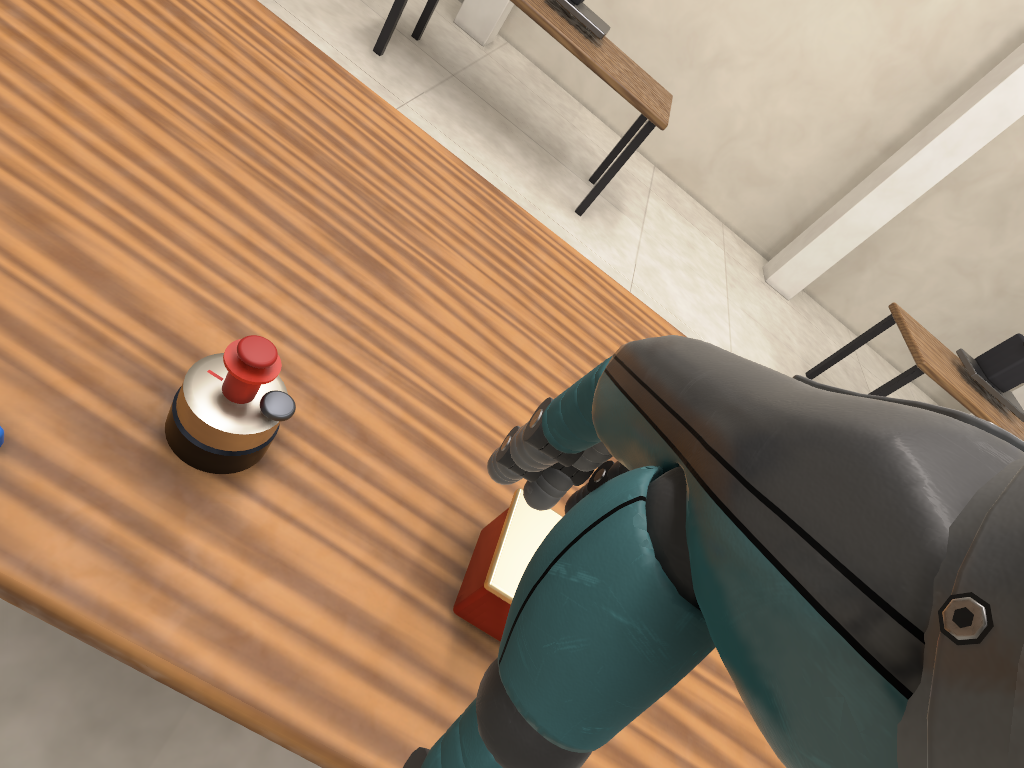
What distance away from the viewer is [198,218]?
848 millimetres

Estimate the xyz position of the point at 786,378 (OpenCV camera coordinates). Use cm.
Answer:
(4.5, -0.1, 9.7)

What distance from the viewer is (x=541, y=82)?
479.1cm

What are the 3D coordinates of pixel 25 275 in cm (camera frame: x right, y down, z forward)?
(-53.6, -12.0, 65.9)

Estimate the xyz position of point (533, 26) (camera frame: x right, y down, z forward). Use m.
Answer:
(0.173, -2.870, 4.802)

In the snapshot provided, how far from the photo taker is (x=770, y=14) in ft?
14.371

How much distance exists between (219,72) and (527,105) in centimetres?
357.6

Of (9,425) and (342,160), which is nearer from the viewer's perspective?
(9,425)

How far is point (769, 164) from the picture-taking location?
16.329 ft

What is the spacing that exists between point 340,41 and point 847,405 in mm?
3779

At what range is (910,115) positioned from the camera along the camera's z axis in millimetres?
4536

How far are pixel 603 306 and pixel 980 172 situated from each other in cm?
495.1

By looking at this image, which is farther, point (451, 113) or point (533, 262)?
point (451, 113)

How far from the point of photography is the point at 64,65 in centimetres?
87.5

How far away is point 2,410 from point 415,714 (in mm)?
501

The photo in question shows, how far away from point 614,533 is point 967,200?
611.1 centimetres

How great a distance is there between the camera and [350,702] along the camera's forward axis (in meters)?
0.591

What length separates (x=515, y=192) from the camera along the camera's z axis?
3.347 m

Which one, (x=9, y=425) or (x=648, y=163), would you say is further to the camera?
(x=648, y=163)

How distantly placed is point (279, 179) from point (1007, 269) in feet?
19.961

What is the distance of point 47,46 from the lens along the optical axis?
879 millimetres

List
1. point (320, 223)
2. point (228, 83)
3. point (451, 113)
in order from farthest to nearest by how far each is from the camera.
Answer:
1. point (451, 113)
2. point (228, 83)
3. point (320, 223)

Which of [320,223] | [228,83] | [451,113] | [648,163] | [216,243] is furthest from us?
[648,163]
